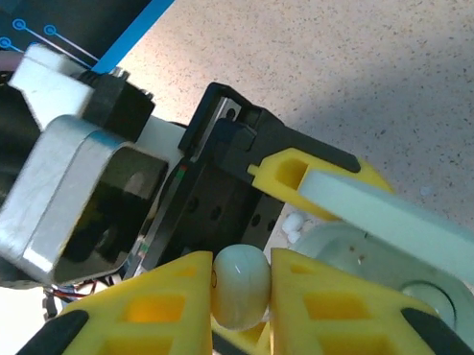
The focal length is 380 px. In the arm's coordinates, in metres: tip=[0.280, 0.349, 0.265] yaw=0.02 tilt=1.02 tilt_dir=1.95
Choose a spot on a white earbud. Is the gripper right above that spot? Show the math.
White earbud: at (240, 285)
Where the gripper would land: (242, 270)
Error right in the picture ≈ 0.005 m
Error up in the picture ≈ -0.005 m
Picture right, in the arm's axes = (cos(yaw), sin(yaw)) = (cos(0.02), sin(0.02)) = (1.000, 0.020)
Picture up, in the arm's axes = (-sin(yaw), cos(yaw)) = (-0.020, 1.000)
Move = error right × picture right + error up × picture up = 0.005 × (1.000, 0.020) + (-0.005) × (-0.020, 1.000) = (0.005, -0.005) m
Goal = tip + move = (0.280, 0.349) + (0.005, -0.005) = (0.285, 0.344) m
Distance to move = √(0.005² + (-0.005)²) = 0.007 m
Lined up (within 0.02 m)? 0.007 < 0.02, so yes
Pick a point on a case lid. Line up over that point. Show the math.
Case lid: at (417, 232)
Where the gripper would land: (242, 270)
Error right in the picture ≈ 0.041 m
Error up in the picture ≈ 0.005 m
Picture right, in the arm's axes = (cos(yaw), sin(yaw)) = (cos(0.02), sin(0.02)) = (1.000, 0.020)
Picture up, in the arm's axes = (-sin(yaw), cos(yaw)) = (-0.020, 1.000)
Move = error right × picture right + error up × picture up = 0.041 × (1.000, 0.020) + 0.005 × (-0.020, 1.000) = (0.041, 0.006) m
Goal = tip + move = (0.280, 0.349) + (0.041, 0.006) = (0.321, 0.355) m
Distance to move = √(0.041² + 0.006²) = 0.041 m
Lined up already (within 0.02 m)? 0.041 ≥ 0.02, so no
